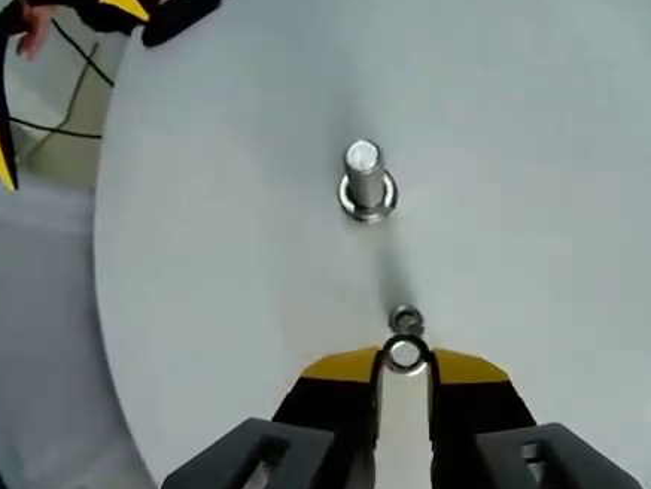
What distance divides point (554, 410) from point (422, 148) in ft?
0.700

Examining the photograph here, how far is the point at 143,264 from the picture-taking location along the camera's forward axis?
231 millimetres

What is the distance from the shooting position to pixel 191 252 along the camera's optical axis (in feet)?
0.732

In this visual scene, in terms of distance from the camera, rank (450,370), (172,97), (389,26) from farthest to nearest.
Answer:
(172,97), (389,26), (450,370)

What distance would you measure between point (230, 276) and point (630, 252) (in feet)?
0.998

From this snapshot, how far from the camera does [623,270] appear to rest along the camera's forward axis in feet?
0.520

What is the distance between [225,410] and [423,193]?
208 millimetres

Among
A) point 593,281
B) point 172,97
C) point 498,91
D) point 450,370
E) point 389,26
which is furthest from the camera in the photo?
point 172,97

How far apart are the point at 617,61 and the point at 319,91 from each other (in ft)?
1.074

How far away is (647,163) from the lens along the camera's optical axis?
0.540 feet

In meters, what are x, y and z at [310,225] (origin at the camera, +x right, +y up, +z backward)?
(-0.010, 0.012, -0.210)

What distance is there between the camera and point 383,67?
22.5cm

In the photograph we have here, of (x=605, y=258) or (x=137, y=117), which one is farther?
(x=137, y=117)

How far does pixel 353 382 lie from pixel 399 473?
0.479ft

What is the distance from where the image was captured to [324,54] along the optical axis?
23.8 cm

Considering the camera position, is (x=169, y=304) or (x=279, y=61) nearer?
(x=169, y=304)

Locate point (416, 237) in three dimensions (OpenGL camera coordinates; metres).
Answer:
(0.058, 0.004, -0.195)

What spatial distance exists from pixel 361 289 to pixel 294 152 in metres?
0.108

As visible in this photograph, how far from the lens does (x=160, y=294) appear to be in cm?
22.3

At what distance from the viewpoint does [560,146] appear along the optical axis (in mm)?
186

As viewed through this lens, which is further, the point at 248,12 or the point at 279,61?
the point at 248,12

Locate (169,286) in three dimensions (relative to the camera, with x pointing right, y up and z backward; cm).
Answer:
(-12.2, -3.4, -22.2)

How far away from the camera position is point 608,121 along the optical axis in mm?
179
